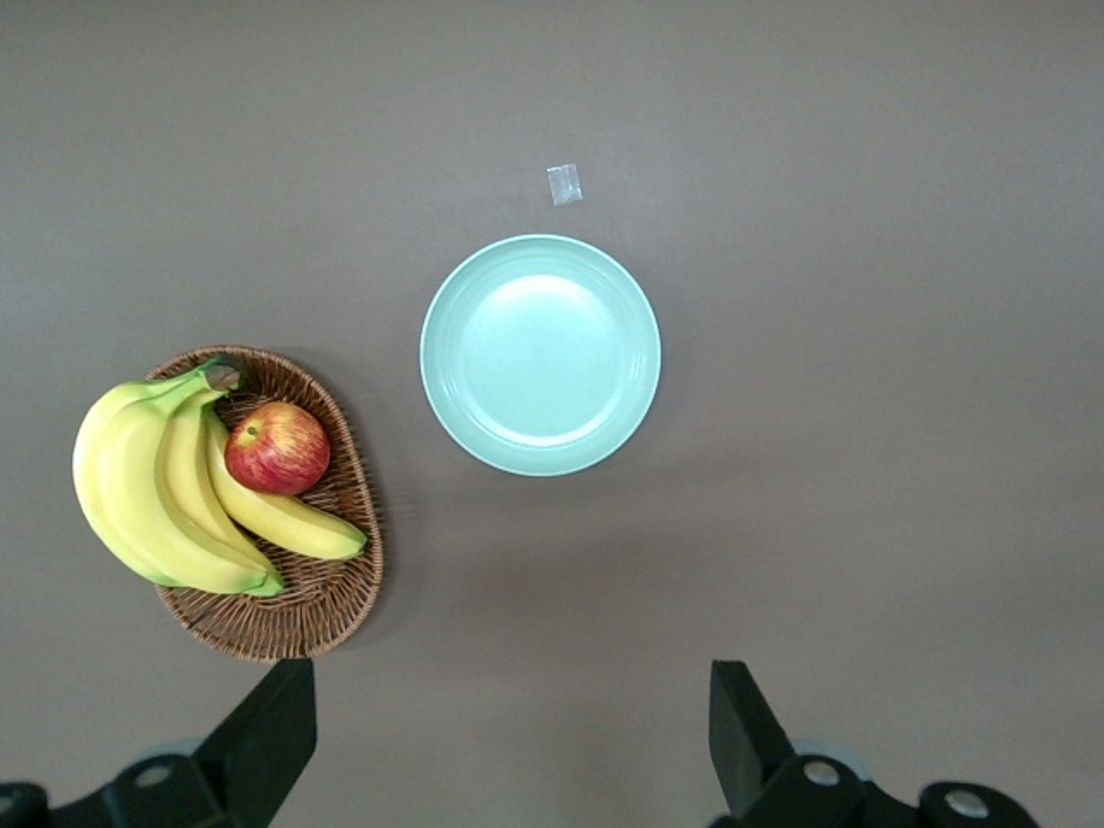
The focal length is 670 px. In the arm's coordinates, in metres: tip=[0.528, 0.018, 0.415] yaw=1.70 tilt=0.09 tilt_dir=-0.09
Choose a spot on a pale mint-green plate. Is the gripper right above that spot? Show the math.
Pale mint-green plate: pixel (542, 356)
Going straight down, the gripper lands at: (555, 408)
Gap right in the image ≈ -0.010 m
Gap up in the image ≈ 0.045 m
Image right, in the arm's axes = (cos(yaw), sin(yaw)) = (cos(1.70), sin(1.70)) = (-0.129, 0.992)
Image up, in the arm's axes = (-sin(yaw), cos(yaw)) = (-0.992, -0.129)
Move = gap right × image right + gap up × image up = -0.010 × (-0.129, 0.992) + 0.045 × (-0.992, -0.129) = (-0.043, -0.016) m
Target = tip + move = (0.528, 0.018) + (-0.043, -0.016) = (0.485, 0.002) m
Length of the move = √((-0.043)² + (-0.016)²) = 0.046 m
Lined up (within 0.02 m)? 0.046 ≥ 0.02, so no
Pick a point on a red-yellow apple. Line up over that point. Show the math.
Red-yellow apple: pixel (278, 449)
Going straight down, the gripper lands at: (555, 408)
Gap right in the image ≈ -0.214 m
Gap up in the image ≈ -0.019 m
Image right, in the arm's axes = (cos(yaw), sin(yaw)) = (cos(1.70), sin(1.70)) = (-0.129, 0.992)
Image up, in the arm's axes = (-sin(yaw), cos(yaw)) = (-0.992, -0.129)
Move = gap right × image right + gap up × image up = -0.214 × (-0.129, 0.992) + (-0.019) × (-0.992, -0.129) = (0.046, -0.210) m
Target = tip + move = (0.528, 0.018) + (0.046, -0.210) = (0.574, -0.192) m
Length of the move = √(0.046² + (-0.210)²) = 0.215 m
Lined up before the move (within 0.02 m)? 0.215 ≥ 0.02, so no
